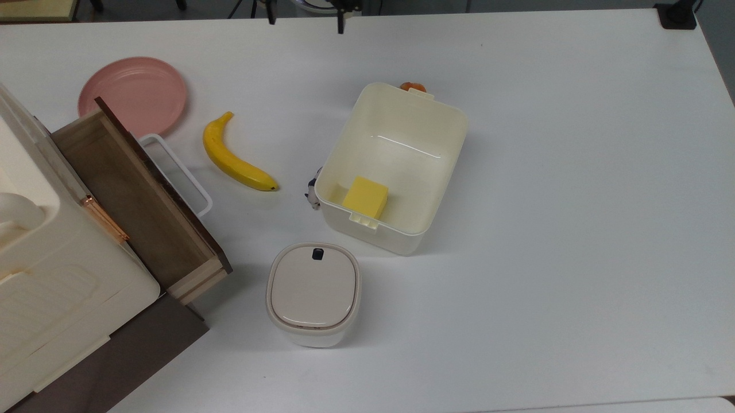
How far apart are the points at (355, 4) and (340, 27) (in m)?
0.046
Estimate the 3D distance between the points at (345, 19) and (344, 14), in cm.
0.7
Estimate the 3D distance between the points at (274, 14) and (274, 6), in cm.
0.9
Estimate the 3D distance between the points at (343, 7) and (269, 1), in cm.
9.6
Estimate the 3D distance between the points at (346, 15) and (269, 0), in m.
0.100
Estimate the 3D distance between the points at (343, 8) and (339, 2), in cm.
0.9
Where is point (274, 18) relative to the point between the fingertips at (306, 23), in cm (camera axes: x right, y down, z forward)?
-4.2, -0.4, -0.5
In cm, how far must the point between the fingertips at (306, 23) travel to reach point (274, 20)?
4.3
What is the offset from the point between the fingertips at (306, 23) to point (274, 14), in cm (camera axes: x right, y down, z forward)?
-4.2, -0.7, -1.1
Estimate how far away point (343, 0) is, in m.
0.637
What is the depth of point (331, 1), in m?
0.624
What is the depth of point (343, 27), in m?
0.671
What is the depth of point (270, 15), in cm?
66.7
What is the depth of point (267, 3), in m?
0.649
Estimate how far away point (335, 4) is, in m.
0.632
